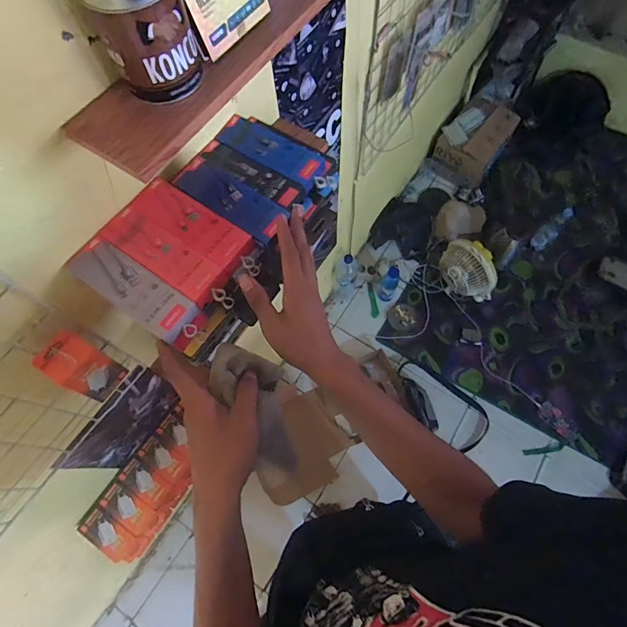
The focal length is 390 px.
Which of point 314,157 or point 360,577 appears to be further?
point 314,157

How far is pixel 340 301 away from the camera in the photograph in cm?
166.1

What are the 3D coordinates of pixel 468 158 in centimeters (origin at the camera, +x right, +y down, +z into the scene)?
(76.2, -75.9, 190.2)

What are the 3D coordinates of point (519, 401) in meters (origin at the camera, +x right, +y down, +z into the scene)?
(0.799, 0.342, 1.501)

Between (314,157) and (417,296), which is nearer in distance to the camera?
(314,157)

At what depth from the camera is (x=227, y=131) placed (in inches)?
21.57

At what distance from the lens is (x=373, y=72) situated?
91.5 centimetres

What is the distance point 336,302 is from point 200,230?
123.0cm

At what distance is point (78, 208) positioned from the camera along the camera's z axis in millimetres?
410

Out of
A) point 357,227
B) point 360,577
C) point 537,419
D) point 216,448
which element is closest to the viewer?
point 216,448

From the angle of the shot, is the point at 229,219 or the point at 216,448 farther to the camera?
the point at 229,219

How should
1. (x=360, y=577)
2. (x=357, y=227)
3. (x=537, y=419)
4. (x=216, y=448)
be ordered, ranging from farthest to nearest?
(x=357, y=227) > (x=537, y=419) > (x=360, y=577) > (x=216, y=448)

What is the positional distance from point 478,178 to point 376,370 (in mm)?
1131

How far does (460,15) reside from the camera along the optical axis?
1.122 meters

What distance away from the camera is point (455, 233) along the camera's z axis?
1.843 m

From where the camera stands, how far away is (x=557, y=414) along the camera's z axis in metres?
1.500

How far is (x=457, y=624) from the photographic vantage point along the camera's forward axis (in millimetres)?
267

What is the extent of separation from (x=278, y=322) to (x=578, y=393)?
62.31 inches

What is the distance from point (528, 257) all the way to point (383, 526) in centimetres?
153.4

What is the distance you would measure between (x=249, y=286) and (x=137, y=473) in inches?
24.34

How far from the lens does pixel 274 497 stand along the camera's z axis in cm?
130.5

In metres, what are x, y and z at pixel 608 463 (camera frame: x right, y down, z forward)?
(1.082, 0.551, 1.425)

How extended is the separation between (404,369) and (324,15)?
1222 mm
